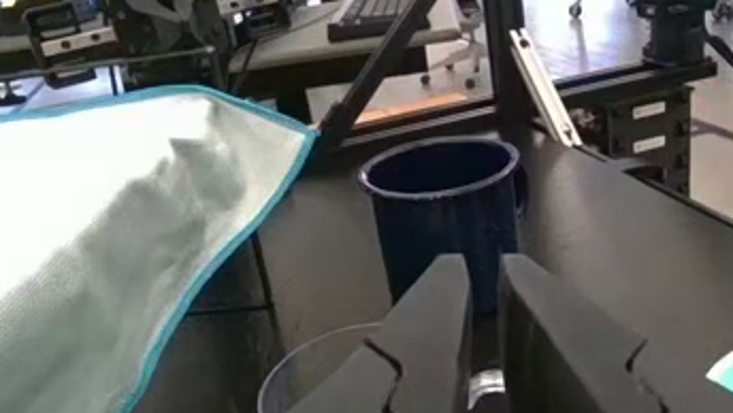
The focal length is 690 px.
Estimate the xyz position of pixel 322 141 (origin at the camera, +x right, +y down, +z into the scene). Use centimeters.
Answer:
(-4.8, -7.5, 78.9)

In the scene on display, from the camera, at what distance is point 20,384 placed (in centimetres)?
23.7

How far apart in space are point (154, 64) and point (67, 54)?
58 mm

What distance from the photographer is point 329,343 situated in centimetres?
28.6

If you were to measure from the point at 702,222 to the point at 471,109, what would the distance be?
1.291ft

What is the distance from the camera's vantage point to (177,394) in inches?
16.41

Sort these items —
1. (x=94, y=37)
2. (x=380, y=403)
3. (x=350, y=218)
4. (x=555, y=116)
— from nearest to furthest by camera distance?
(x=380, y=403) → (x=94, y=37) → (x=350, y=218) → (x=555, y=116)

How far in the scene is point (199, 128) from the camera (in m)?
0.40

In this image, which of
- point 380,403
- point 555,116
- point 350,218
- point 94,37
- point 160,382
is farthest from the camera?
point 555,116

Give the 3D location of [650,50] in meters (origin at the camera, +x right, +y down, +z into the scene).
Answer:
(0.380, -0.209, 0.883)

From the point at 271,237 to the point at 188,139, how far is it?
0.23 m

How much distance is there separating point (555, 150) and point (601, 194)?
0.422ft

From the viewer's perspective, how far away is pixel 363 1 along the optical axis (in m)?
1.33

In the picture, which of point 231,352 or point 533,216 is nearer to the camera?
point 231,352

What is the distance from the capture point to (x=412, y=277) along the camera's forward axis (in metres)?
0.42

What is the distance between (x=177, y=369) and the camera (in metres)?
0.44

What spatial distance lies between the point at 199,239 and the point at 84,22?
0.24m

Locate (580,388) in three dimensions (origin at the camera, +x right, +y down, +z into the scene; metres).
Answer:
(0.021, 0.018, 0.067)

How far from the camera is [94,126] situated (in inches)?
15.90

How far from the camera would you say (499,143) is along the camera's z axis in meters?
0.44

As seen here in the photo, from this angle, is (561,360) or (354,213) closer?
(561,360)

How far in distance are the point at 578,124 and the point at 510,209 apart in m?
0.47
